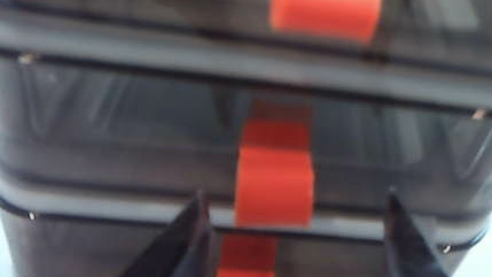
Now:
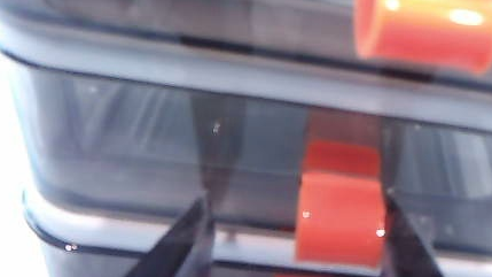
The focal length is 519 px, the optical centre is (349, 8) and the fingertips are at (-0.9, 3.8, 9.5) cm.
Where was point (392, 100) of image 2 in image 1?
[311, 72]
